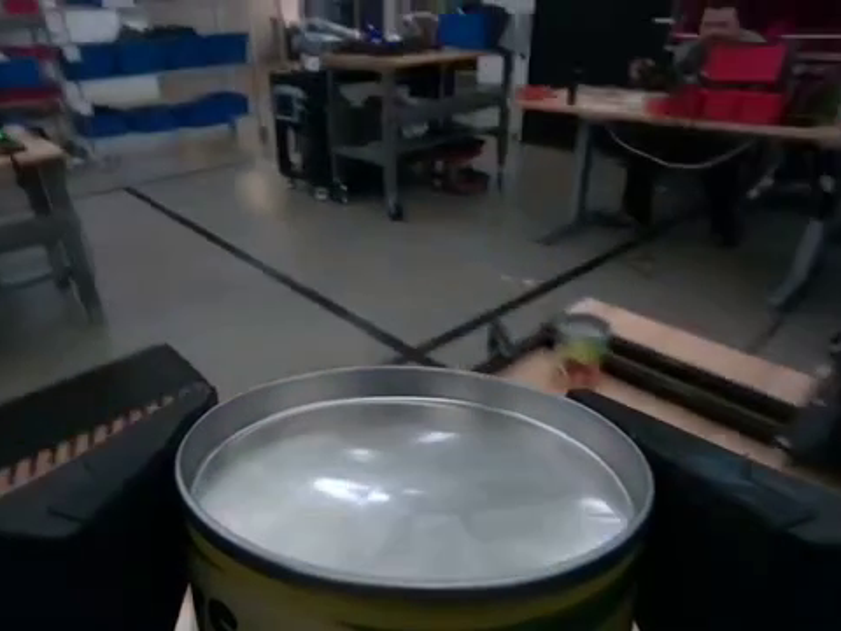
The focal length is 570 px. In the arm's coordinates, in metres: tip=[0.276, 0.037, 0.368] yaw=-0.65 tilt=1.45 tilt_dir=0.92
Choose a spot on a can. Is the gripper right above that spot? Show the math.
Can: at (412, 491)
Where the gripper would land: (403, 419)
Gap right in the image ≈ 0.000 m
Gap up in the image ≈ -0.020 m
Image right, in the arm's axes = (cos(yaw), sin(yaw)) = (cos(-0.65), sin(-0.65)) = (0.796, -0.605)
Image up, in the arm's axes = (-sin(yaw), cos(yaw)) = (0.605, 0.796)
Move = gap right × image right + gap up × image up = 0.000 × (0.796, -0.605) + (-0.020) × (0.605, 0.796) = (-0.012, -0.016) m
New position = tip + move = (0.276, 0.037) + (-0.012, -0.016) = (0.264, 0.021) m
Length of the move = √((-0.012)² + (-0.016)²) = 0.02000 m
Lined up (within 0.02 m)? 0.02000 ≥ 0.02, so no
